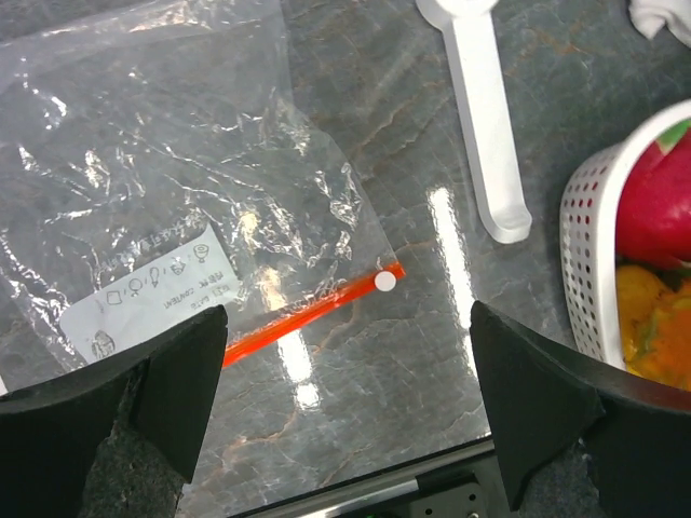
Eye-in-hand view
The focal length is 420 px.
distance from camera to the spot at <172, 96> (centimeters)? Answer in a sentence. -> The range from the camera to the spot at <172, 96> is 29.5 centimeters.
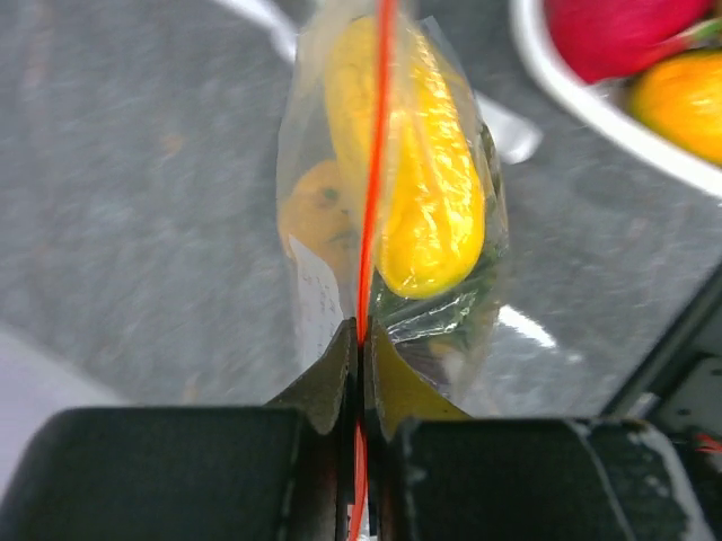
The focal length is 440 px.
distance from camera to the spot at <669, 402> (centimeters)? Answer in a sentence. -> The range from the camera to the spot at <669, 402> is 35.3 centimeters.
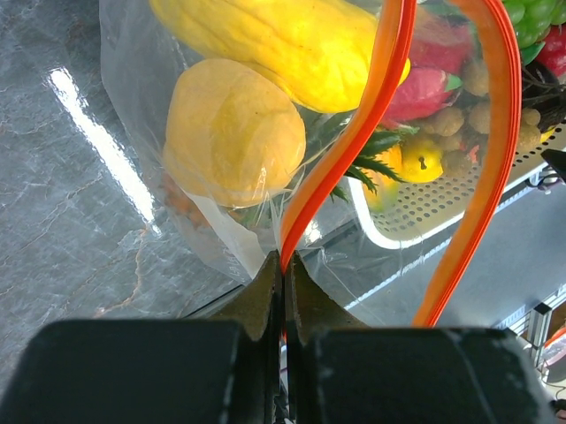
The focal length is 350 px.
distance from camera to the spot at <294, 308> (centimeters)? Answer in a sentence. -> The range from the camera to the spot at <294, 308> is 8.7 centimeters.
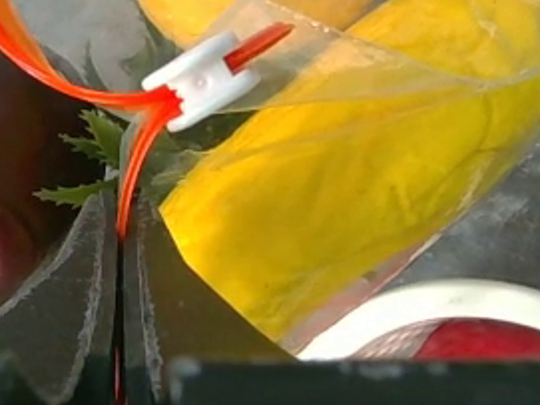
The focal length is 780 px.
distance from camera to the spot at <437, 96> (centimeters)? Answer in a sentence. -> The range from the camera to the spot at <437, 96> is 19.3 centimeters.
